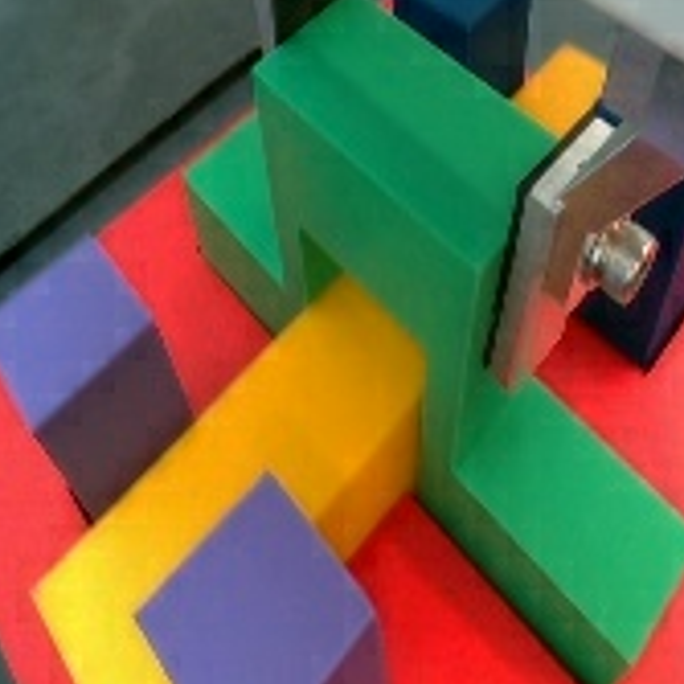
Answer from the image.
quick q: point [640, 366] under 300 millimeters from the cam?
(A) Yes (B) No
A
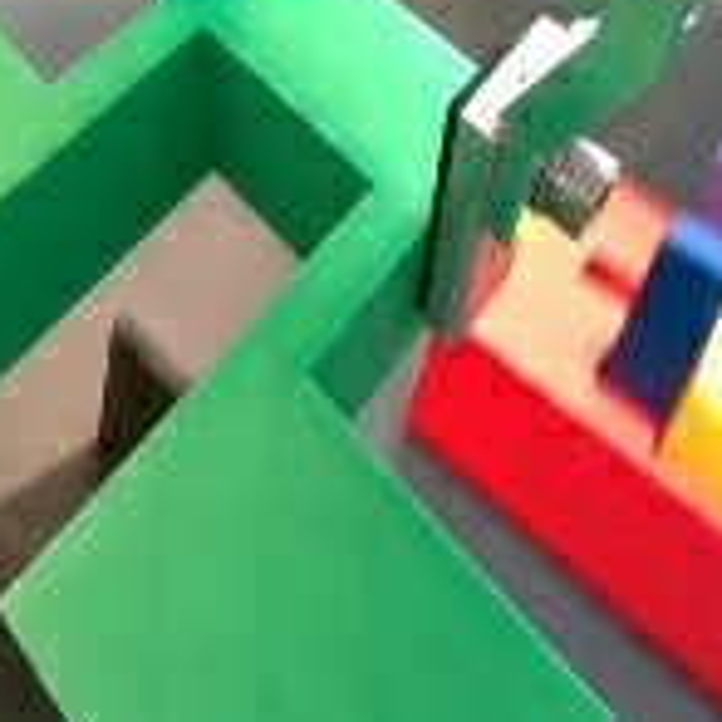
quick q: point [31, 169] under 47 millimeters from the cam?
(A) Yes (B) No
B
